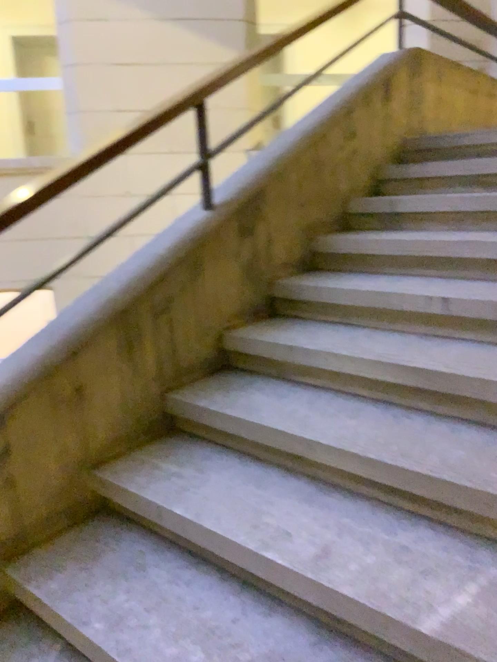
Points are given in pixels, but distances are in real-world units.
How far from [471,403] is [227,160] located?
1505 millimetres

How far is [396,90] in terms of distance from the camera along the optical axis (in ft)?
10.6

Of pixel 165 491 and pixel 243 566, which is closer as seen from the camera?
pixel 243 566

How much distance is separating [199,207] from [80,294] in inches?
23.7

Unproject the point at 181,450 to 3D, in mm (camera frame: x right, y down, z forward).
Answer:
(-219, 418, 1838)

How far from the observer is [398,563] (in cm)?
125

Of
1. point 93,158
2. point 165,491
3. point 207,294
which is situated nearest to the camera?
point 165,491

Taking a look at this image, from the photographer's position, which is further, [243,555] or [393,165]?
[393,165]

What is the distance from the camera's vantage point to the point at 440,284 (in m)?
2.02

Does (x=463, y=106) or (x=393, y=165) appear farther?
(x=463, y=106)

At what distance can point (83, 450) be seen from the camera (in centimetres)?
178

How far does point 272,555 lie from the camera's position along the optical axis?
1297 millimetres

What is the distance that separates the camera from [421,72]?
349 cm

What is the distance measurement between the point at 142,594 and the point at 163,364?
0.82 meters

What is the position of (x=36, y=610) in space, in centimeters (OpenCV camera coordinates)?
(-54, 74, 143)

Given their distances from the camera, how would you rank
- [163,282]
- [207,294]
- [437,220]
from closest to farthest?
[163,282] < [207,294] < [437,220]

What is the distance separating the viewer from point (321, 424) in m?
1.64

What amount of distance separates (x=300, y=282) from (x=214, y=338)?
1.39 feet

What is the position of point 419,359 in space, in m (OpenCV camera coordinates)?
(0.52, 0.11, 1.69)

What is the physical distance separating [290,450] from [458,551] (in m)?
0.53

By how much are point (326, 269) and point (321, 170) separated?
50 cm

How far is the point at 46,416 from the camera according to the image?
166cm

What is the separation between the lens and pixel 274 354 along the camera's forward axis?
2.01 m
